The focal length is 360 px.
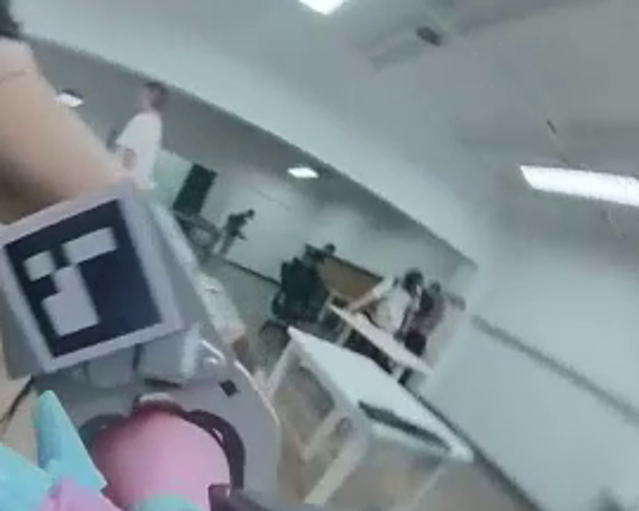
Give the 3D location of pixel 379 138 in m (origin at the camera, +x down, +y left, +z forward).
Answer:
(-1.509, -0.830, 4.977)

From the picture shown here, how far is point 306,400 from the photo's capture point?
3692mm

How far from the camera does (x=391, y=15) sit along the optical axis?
3555 mm

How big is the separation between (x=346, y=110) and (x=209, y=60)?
1.770 metres

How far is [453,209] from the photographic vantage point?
5.723 m

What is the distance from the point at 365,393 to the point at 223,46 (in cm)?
400.0

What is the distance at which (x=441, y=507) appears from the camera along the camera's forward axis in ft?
9.340

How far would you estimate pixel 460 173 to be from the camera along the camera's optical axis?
553.5cm

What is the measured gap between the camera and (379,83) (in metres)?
4.646

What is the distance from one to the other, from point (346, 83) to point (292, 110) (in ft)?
2.448

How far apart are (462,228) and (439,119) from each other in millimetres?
1704

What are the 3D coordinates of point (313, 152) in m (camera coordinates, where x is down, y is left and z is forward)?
(-1.301, 0.033, 4.739)

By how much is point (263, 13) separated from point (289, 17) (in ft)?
0.968

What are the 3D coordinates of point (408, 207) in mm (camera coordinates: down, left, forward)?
(-681, -1258, 5464)

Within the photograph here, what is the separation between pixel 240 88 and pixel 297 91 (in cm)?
68.6

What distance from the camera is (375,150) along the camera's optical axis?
5.014m

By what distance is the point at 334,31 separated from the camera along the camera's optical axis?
409.5 centimetres

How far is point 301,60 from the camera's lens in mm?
4260
